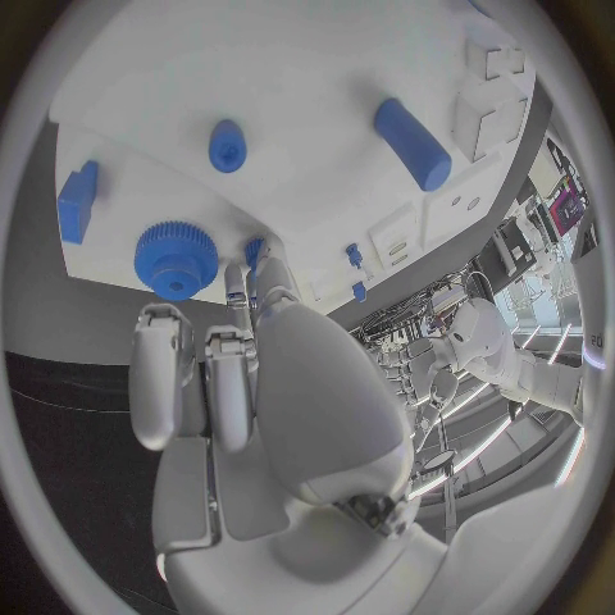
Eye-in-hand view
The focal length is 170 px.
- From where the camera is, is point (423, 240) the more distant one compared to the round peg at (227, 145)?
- Yes.
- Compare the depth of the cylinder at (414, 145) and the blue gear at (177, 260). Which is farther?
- The blue gear.
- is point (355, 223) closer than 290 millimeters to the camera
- Yes.
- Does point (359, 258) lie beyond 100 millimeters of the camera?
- Yes.
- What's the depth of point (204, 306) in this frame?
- Approx. 179 millimeters.
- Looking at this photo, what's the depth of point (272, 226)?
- Approx. 108 millimeters.
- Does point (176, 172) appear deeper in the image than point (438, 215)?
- No.
